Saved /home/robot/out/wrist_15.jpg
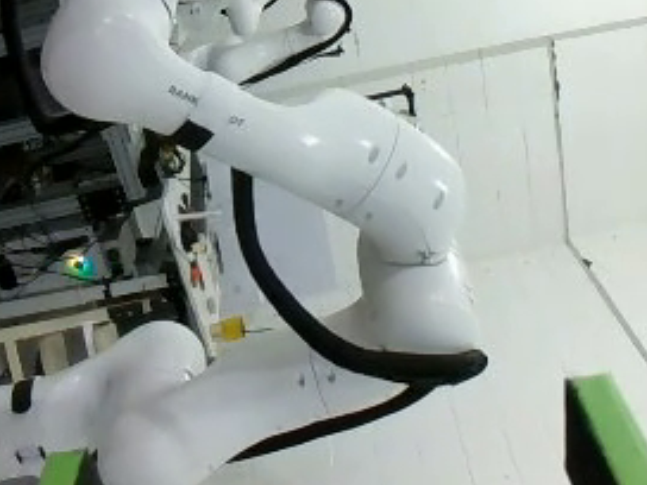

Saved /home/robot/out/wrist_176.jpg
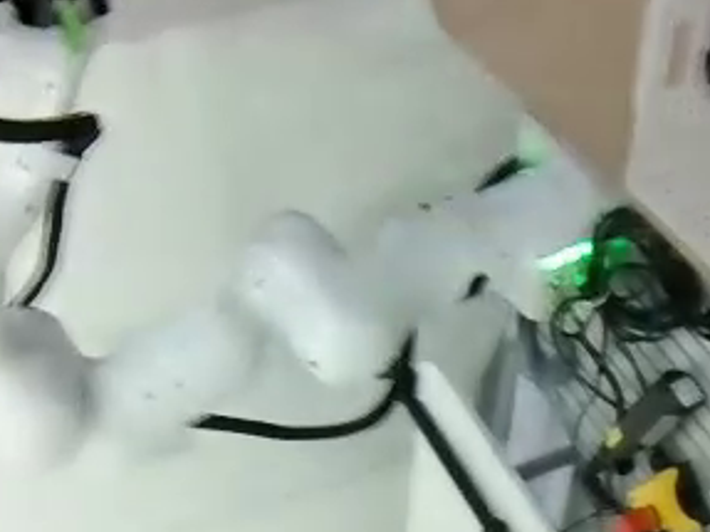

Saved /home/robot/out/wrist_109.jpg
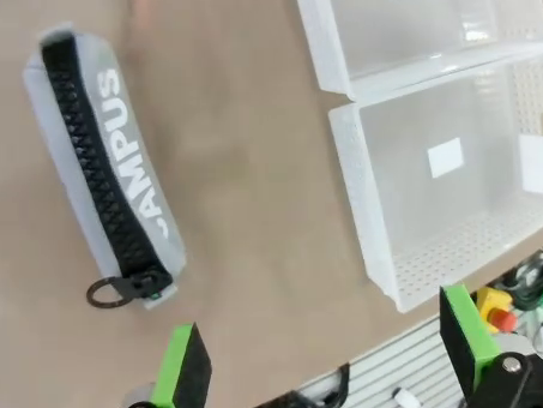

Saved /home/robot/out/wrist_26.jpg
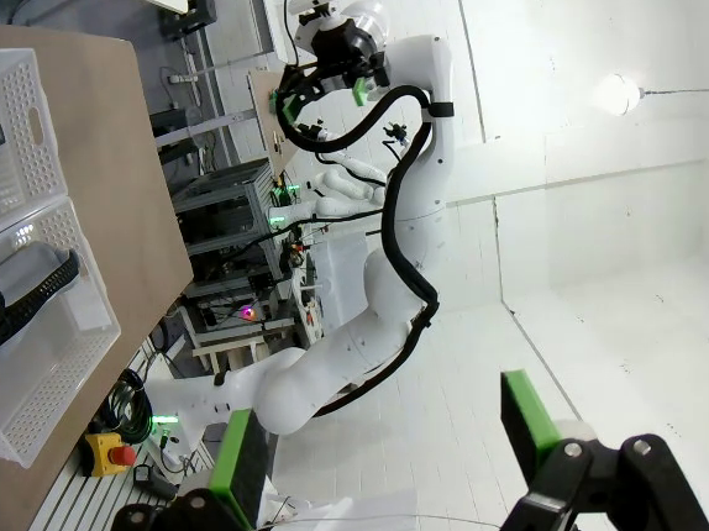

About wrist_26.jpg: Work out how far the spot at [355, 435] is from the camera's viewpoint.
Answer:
3.03 meters
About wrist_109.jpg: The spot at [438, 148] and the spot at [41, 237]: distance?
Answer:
0.45 meters
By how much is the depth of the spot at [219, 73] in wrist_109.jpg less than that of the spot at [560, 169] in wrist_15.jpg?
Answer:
3.63 meters
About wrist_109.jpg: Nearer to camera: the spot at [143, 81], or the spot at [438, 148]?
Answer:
the spot at [143, 81]
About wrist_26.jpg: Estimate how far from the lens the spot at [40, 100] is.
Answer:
0.43 meters
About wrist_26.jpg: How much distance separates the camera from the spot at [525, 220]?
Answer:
3.78 meters
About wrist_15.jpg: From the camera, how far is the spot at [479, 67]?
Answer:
3.76 meters
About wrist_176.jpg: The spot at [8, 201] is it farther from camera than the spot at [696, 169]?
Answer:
yes
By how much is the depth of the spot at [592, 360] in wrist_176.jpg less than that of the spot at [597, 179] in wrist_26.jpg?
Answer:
2.54 meters
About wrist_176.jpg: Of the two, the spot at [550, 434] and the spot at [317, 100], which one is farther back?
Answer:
the spot at [317, 100]
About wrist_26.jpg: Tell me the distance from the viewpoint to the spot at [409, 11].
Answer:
3.06 meters
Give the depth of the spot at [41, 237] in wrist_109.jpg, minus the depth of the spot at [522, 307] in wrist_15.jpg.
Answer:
-3.48 meters
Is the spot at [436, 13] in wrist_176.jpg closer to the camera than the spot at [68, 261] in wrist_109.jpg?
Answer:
no
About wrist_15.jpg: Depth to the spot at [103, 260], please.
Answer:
2.75 meters
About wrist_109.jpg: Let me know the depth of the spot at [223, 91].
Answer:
0.39 meters
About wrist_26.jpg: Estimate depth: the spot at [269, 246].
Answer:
2.52 meters
